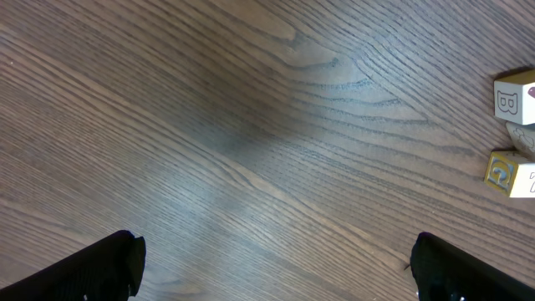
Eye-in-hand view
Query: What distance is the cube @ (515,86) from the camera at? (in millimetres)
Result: 193 millimeters
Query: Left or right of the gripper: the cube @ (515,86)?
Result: Right
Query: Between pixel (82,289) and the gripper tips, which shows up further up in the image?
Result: The gripper tips
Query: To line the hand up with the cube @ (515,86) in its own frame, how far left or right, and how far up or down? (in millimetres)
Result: Right by 178 millimeters / up by 29 millimeters
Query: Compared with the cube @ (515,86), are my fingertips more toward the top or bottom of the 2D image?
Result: Bottom
